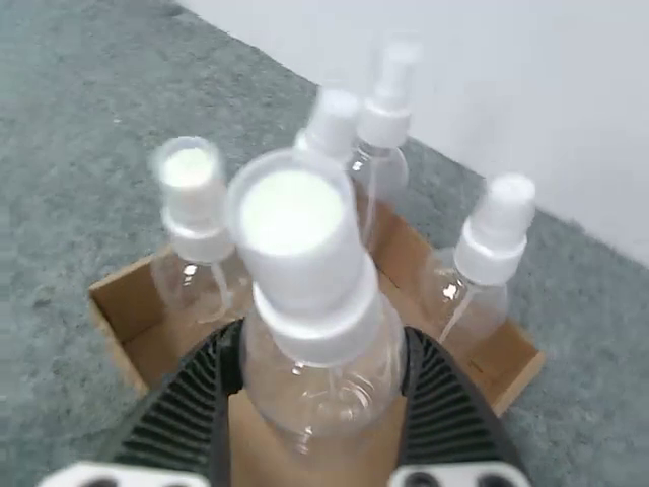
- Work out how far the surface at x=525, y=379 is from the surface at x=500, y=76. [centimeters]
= 23.8
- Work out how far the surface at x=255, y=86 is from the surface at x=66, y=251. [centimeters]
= 22.1
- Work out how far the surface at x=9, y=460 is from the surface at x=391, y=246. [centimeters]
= 23.5
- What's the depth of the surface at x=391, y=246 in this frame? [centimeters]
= 30.7
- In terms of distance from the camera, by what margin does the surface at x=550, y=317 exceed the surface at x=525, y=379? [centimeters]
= 11.5
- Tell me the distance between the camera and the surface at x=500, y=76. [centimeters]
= 35.6
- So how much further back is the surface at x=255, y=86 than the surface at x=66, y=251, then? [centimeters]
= 13.5
